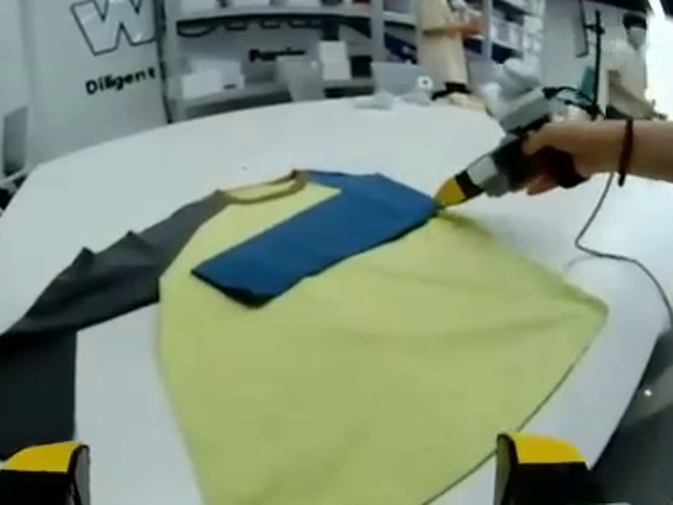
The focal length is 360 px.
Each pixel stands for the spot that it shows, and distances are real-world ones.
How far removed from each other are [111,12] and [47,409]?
275.5cm

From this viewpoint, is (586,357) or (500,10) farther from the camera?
(500,10)

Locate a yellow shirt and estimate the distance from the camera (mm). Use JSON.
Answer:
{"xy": [384, 364], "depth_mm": 234}

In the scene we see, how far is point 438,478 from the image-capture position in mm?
162

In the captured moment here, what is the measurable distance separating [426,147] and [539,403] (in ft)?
1.929

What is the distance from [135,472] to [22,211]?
61.5cm

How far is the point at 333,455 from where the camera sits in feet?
0.575

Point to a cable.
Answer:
(603, 255)

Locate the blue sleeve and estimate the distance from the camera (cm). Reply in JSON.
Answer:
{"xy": [308, 238], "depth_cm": 36.6}

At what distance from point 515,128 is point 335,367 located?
11.78 inches

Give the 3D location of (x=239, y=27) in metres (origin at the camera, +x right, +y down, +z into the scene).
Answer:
(-0.696, -1.799, 2.355)

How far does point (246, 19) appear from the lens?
2.326 meters

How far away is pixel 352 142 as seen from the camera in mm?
709

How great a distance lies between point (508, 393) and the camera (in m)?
0.211

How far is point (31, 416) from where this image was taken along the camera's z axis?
163 millimetres

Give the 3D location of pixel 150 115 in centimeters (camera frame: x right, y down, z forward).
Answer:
(-133.8, -105.1, 225.7)

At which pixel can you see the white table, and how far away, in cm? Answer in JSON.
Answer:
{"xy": [115, 179], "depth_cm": 56.7}

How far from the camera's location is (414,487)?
0.520ft

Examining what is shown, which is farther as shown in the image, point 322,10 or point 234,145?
point 322,10

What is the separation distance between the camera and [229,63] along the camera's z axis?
2.186m

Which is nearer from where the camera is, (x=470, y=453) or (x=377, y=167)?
(x=470, y=453)
